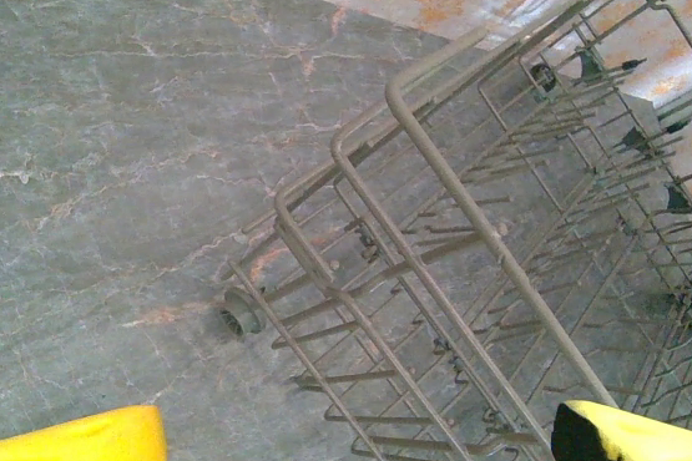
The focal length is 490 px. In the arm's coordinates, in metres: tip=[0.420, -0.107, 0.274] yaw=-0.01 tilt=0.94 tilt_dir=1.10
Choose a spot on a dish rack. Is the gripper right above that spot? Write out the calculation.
Dish rack: at (456, 270)
Where the gripper would land: (147, 430)
Offset right in the picture ~ 0.256 m
Offset up in the picture ~ 0.141 m
Picture right, in the arm's axes = (cos(yaw), sin(yaw)) = (cos(-0.01), sin(-0.01)) = (1.000, -0.010)
Picture up, in the arm's axes = (-sin(yaw), cos(yaw)) = (0.010, 1.000)
Move = offset right * picture right + offset up * picture up = 0.256 * (1.000, -0.010) + 0.141 * (0.010, 1.000) = (0.257, 0.138) m
Goal = tip + move = (0.420, -0.107) + (0.257, 0.138) = (0.677, 0.031) m
Length of the move = sqrt(0.257**2 + 0.138**2) = 0.292 m
Lined up (within 0.02 m)? 0.292 >= 0.02, so no
